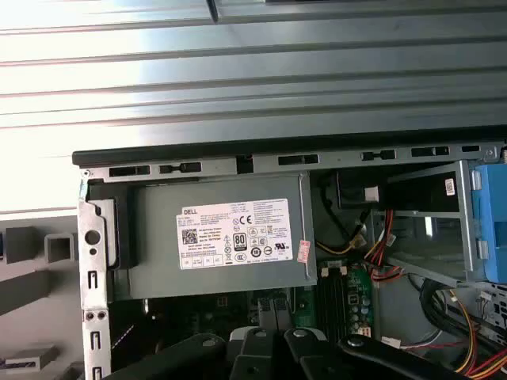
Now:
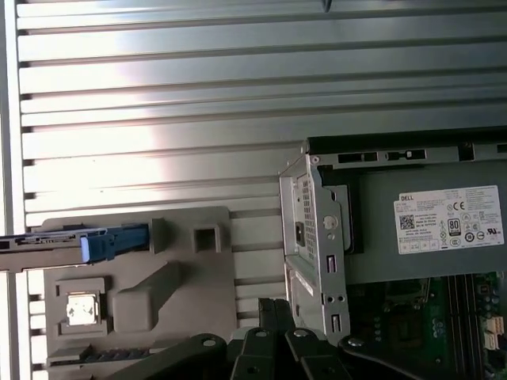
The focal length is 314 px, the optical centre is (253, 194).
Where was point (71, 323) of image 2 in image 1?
out of view
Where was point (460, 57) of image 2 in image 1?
[342, 62]
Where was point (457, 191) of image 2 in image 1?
[244, 205]
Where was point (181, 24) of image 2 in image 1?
[56, 30]
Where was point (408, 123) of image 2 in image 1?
[286, 129]
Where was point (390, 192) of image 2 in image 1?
[172, 206]
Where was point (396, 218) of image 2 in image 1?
[178, 232]
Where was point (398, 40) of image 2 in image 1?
[277, 45]
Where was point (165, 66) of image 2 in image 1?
[40, 73]
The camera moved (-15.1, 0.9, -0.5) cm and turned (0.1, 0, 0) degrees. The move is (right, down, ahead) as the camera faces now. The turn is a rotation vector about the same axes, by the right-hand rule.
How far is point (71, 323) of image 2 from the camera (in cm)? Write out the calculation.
Match in image 1: out of view, so can't triangulate
Depth ≈ 34.3 cm
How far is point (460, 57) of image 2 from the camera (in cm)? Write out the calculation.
Match in image 1: (342, 62)
Lens distortion: small
Without the rotation = (342, 62) rotated by (-0.1, 0, 0) degrees = (342, 63)
Disparity in x = 342 - 460 = -118 px
Pixels from centre = 342 - 253 = 89 px
Depth = (focal length × move right - pixels from centre × move ahead) / disparity = (314 × (-15.1) - 89 × (-0.5)) / (-118) = (-4741.4 - (-44.5)) / (-118) = -4696.9 / (-118) = 39.8 cm
